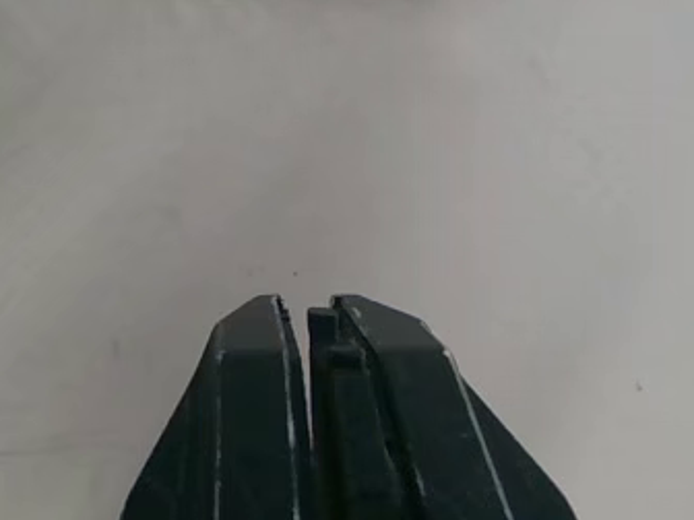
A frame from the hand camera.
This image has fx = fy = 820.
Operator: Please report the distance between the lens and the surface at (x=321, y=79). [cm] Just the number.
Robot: 23.1
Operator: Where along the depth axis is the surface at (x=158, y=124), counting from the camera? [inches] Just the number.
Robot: 8.1
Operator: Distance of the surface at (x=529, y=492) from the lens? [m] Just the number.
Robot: 0.068
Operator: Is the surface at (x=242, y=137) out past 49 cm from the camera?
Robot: No
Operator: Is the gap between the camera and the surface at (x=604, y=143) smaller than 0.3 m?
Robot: Yes
